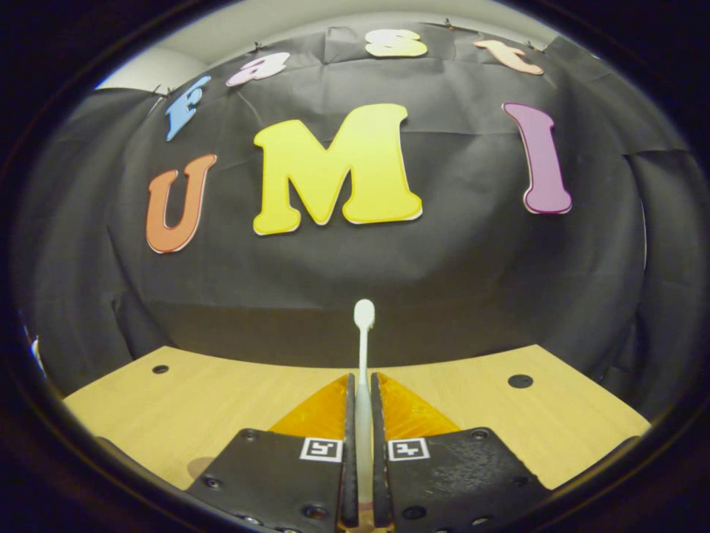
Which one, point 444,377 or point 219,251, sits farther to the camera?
point 219,251

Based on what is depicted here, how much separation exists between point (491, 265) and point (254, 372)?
587 mm

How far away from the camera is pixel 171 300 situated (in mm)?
513

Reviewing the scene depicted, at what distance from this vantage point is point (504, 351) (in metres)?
0.45

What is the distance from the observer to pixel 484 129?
368 millimetres

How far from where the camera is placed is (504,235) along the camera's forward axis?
38.7 cm

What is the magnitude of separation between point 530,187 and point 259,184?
22.89 inches

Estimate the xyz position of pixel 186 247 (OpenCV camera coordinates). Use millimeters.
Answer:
(-446, -60, 508)

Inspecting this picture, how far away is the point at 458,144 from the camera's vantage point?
1.277ft

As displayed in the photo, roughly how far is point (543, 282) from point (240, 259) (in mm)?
671

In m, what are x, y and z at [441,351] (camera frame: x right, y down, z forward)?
(0.188, 0.209, 0.461)

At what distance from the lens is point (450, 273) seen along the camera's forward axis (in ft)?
1.38

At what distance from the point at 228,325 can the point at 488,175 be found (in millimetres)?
680

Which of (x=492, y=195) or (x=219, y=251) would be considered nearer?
(x=492, y=195)

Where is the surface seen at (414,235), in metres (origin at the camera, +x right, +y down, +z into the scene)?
(0.110, -0.067, 0.426)

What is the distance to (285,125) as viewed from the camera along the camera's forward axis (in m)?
0.46

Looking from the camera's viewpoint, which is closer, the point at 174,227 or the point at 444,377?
the point at 444,377

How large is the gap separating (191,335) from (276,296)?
1.112 feet

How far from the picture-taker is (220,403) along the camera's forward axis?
333mm

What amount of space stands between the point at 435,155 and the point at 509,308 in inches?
15.35

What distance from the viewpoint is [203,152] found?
0.51 m
